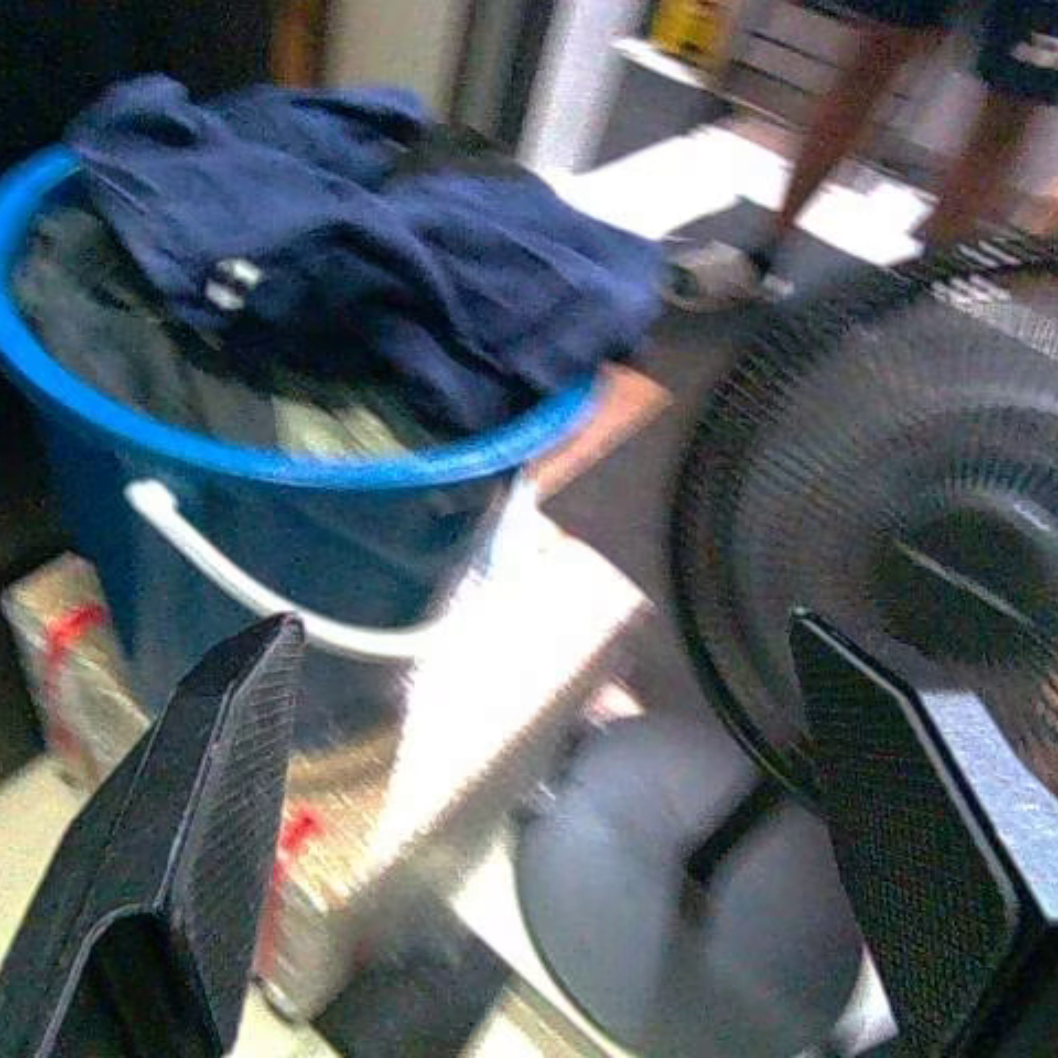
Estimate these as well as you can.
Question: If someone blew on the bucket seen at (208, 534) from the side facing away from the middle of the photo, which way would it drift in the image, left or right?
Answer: Right.

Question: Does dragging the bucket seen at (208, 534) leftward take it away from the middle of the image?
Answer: Yes.

